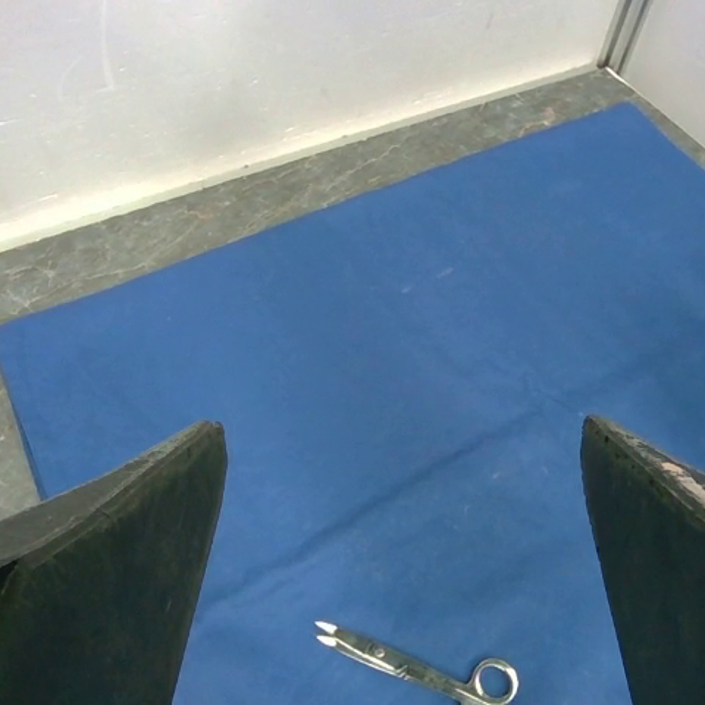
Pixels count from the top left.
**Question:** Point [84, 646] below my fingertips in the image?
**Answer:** Yes.

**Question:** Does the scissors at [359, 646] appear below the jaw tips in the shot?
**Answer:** Yes.

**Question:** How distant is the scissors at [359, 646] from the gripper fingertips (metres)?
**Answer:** It's 0.323 metres.

